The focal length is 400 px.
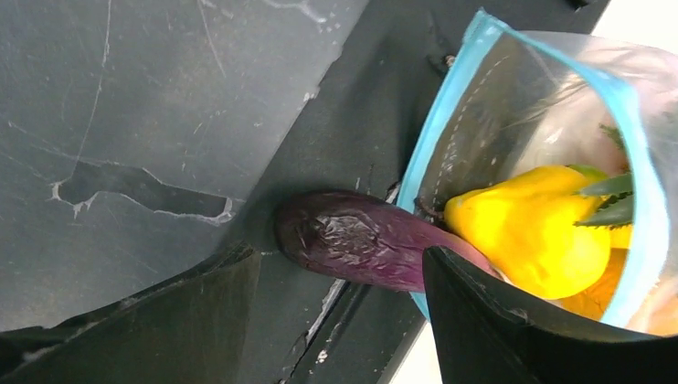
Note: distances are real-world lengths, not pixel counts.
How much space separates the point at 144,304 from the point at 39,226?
129 mm

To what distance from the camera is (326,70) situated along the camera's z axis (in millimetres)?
204

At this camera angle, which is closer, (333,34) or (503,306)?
(503,306)

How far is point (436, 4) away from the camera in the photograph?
0.219 meters

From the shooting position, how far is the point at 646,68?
28.4 centimetres

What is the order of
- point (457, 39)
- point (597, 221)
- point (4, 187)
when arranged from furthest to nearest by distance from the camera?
point (457, 39), point (597, 221), point (4, 187)

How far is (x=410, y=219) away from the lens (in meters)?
0.197

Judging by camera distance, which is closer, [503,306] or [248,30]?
[503,306]

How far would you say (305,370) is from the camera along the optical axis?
0.750 ft

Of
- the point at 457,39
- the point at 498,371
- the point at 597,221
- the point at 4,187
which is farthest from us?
the point at 457,39

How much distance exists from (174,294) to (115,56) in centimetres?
13.3

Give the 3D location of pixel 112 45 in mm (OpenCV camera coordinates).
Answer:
(-98, -63, 172)

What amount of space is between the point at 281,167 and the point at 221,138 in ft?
0.108

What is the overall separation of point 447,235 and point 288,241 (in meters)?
0.083

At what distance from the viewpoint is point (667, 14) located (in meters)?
0.285

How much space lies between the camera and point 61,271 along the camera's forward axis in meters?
0.179

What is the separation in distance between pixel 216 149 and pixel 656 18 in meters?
0.322

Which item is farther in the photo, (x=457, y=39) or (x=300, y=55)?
(x=457, y=39)

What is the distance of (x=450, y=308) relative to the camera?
0.110 metres

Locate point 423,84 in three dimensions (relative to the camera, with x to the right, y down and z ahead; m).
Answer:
(0.048, -0.061, 0.224)

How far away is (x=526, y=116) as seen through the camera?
0.253m

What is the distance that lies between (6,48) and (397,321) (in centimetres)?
23.6

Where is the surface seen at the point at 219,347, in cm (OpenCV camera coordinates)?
(-3.2, 4.2, 10.5)
